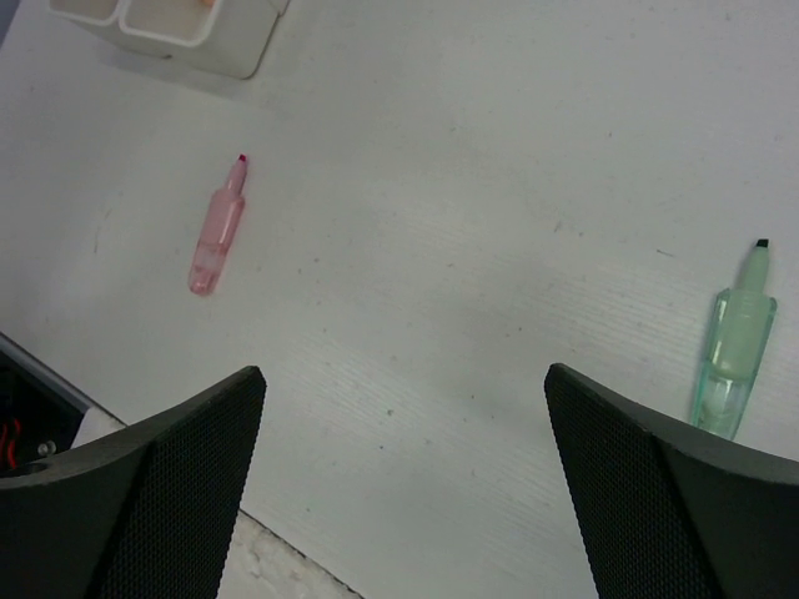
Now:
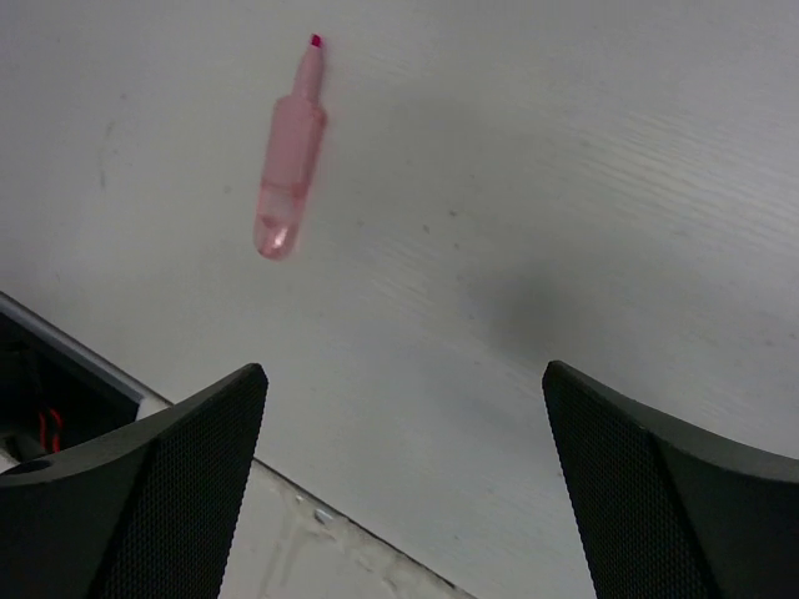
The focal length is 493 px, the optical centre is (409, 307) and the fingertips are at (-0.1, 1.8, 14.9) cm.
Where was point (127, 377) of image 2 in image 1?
[79, 394]
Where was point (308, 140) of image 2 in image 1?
[232, 216]
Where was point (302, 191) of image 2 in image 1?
[225, 249]
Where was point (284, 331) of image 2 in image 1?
[201, 347]
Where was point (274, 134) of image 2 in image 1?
[209, 212]
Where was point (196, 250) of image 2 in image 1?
[149, 292]
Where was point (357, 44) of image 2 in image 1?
[267, 160]
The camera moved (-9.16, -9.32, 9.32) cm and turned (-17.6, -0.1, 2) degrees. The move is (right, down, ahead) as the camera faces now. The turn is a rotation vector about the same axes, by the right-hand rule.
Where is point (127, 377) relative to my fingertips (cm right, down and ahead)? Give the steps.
Match in image 1: (79, 394)
Lens distortion: small
Without the rotation = (79, 394) rotated by (17.6, 0.1, -2) degrees = (84, 253)
Disparity in y = 253 - 377 = -124 px
Pixels from centre = 253 - 307 = -54 px
Depth = (focal length * move down - pixels from centre * move ahead) / disparity = (493 * (-9.32) - (-54) * 9.32) / (-124) = (-4594.76 - (-503.28)) / (-124) = -4091.48 / (-124) = 33.0 cm
Right of the camera ~ -19.1 cm
Down from the camera ~ 4.8 cm
Offset = (right, down, depth) - fingertips = (-19.1, 4.8, 33.0) - (-0.1, 1.8, 14.9) = (-19.0, 3.0, 18.1) cm
Between the fingers? no
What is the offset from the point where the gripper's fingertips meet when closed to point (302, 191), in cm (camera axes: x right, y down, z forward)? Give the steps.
Match in image 1: (225, 249)
Lens distortion: small
Without the rotation = (225, 249) rotated by (17.6, 0.1, -2) degrees = (205, 92)
Disparity in y = 92 - 191 = -99 px
Pixels from centre = 92 - 307 = -215 px
Depth = (focal length * move down - pixels from centre * move ahead) / disparity = (493 * (-9.32) - (-215) * 9.32) / (-99) = (-4594.76 - (-2003.8)) / (-99) = -2590.96 / (-99) = 26.2 cm
Right of the camera = (x - centre x) * depth / focal length = (302 - 409) * 26.2 / 493 = -5.7 cm
Down from the camera = (y - centre y) * depth / focal length = (191 - 307) * 26.2 / 493 = -6.2 cm
Offset = (right, down, depth) - fingertips = (-5.7, -6.2, 26.2) - (-0.1, 1.8, 14.9) = (-5.6, -8.0, 11.3) cm
Between the fingers? no
